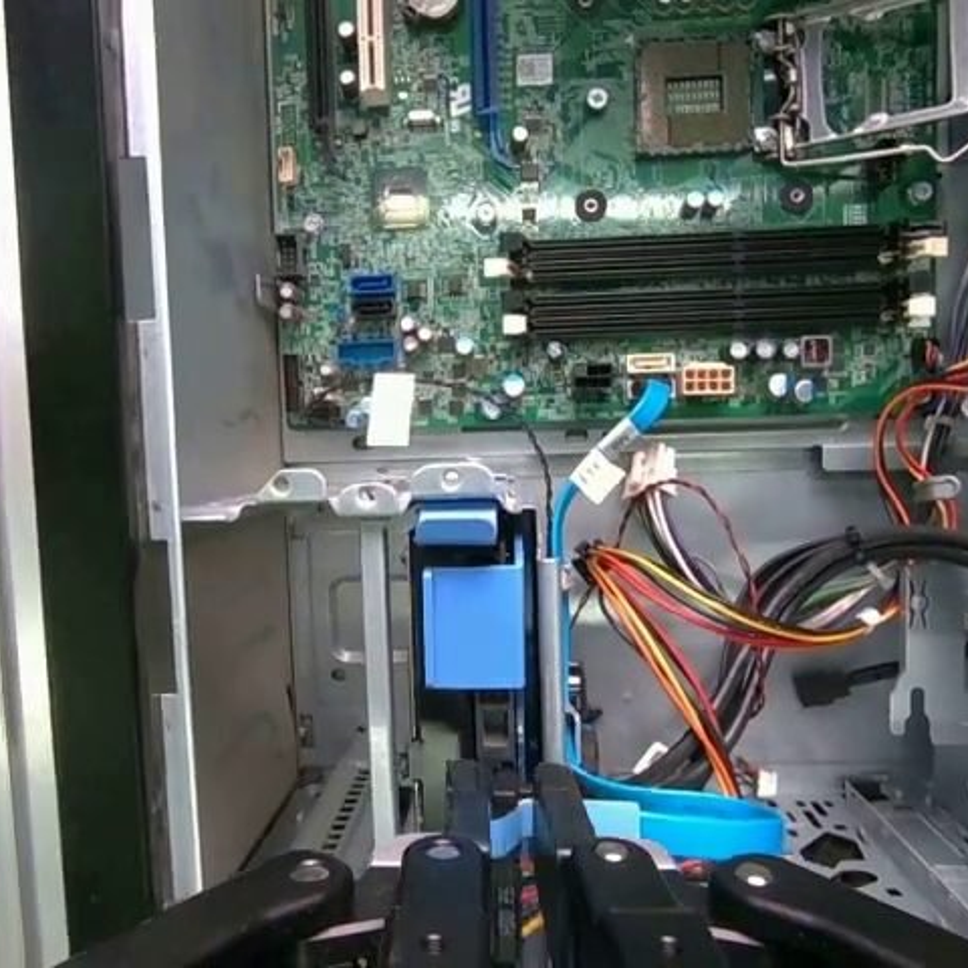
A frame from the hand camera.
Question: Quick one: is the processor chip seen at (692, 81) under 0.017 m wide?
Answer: no

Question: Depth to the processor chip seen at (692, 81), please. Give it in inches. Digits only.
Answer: 11.4

